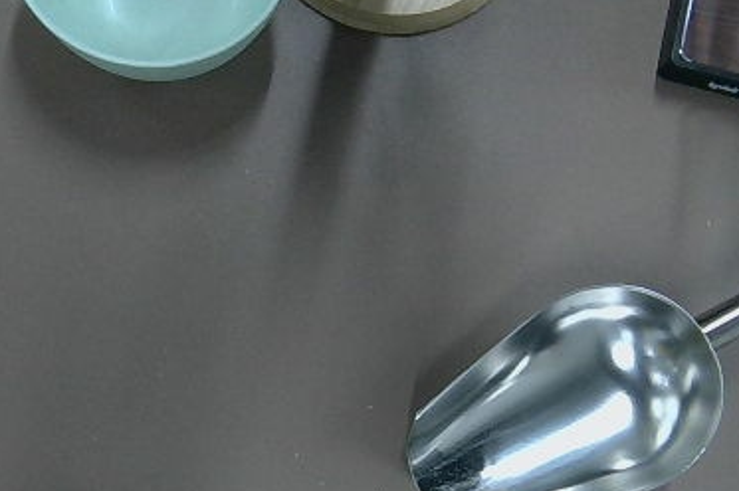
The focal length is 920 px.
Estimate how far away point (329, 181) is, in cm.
47.6
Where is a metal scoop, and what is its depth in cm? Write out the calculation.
Position in the image: (593, 406)
Opposite edges: (622, 286), (686, 467)
Size in the image = √((686 − 622)² + (467 − 286)²) = 192 px
Real size ≈ 9.0 cm
Distance from the camera = focal length × real size ÷ size in the image = 920 × 9.0 ÷ 192 = 43.1 cm
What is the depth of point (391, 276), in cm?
46.9
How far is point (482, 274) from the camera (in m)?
0.472
